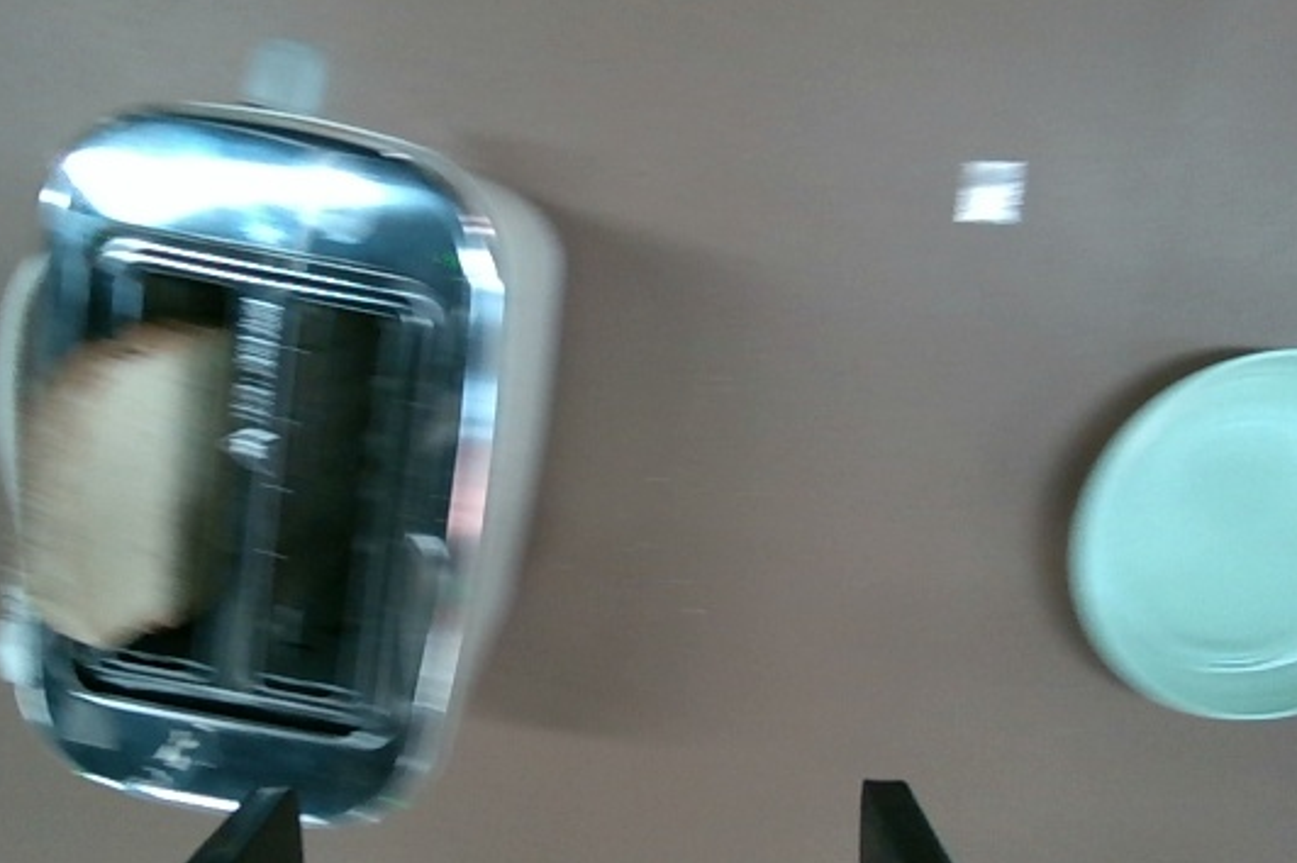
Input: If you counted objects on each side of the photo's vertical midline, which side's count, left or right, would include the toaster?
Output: left
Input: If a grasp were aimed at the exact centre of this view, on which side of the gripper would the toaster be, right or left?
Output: left
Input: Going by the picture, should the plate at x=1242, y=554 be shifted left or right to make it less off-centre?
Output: left
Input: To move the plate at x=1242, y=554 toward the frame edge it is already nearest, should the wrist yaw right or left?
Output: left
